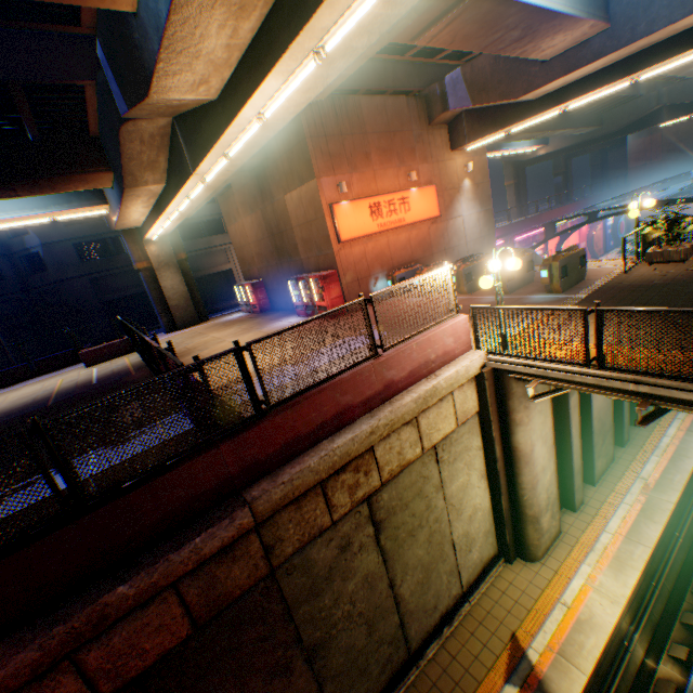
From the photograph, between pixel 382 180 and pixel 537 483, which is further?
pixel 382 180

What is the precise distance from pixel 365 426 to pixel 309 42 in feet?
20.4

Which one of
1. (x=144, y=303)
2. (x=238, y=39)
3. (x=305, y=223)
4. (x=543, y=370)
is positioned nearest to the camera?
(x=238, y=39)

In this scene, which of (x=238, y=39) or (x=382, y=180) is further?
(x=382, y=180)

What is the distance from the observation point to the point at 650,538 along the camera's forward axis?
9.40 meters

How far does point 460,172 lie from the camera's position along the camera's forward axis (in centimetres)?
1936

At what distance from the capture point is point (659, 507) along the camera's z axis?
10.2 m

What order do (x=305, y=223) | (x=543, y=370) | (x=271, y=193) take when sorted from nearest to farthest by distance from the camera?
(x=543, y=370) → (x=305, y=223) → (x=271, y=193)

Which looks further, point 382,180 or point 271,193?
point 271,193

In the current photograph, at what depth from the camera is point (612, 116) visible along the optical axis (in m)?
35.8

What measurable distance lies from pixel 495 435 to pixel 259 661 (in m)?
6.51

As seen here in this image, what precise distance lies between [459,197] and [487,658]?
1964 cm

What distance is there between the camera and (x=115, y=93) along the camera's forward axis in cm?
878

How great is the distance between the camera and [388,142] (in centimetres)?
1620

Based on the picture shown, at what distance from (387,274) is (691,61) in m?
20.5

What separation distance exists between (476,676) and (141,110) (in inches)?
592

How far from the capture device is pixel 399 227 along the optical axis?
1689 centimetres

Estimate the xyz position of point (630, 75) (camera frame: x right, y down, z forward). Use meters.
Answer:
(10.13, -9.67, 12.35)

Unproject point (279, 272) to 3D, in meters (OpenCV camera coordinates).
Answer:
(-3.85, -4.29, 20.05)

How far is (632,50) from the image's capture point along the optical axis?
11.7m

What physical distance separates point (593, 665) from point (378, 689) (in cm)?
457

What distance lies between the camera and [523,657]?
7.65m

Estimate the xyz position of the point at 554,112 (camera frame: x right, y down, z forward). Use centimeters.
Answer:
(903, -1015, 1501)
